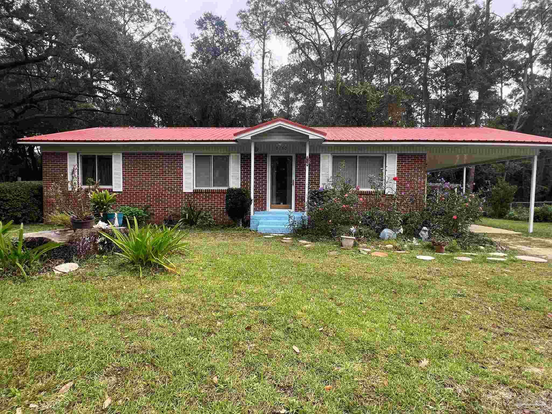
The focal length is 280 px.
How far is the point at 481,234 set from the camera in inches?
349

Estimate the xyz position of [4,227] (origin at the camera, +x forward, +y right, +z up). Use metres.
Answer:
(4.55, -4.36, -0.34)

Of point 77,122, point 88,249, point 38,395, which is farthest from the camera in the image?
point 77,122

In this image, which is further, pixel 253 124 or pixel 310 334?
pixel 253 124

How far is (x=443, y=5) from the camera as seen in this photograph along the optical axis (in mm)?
23538

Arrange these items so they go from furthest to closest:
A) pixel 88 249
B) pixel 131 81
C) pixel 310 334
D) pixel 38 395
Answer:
pixel 131 81, pixel 88 249, pixel 310 334, pixel 38 395

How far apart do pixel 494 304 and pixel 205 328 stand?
355 centimetres

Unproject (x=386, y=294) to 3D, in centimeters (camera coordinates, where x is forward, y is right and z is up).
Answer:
(385, 150, -119)

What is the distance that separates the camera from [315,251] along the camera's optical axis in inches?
251

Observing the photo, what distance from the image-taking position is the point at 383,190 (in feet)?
29.9

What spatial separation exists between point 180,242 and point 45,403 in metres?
4.89

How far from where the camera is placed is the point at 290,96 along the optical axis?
2753cm

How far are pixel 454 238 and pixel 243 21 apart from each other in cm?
2629

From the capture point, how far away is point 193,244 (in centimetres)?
682

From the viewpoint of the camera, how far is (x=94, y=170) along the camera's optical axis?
10.5 metres

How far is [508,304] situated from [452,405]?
240 centimetres

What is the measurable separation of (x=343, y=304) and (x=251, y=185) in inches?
261

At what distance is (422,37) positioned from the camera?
24.2 meters

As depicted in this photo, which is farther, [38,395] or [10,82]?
[10,82]

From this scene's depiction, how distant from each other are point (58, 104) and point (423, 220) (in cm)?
2516

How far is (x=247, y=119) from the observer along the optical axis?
23674mm

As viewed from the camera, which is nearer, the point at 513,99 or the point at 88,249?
the point at 88,249

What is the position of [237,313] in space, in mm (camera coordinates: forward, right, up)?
(3205, -439, -1202)
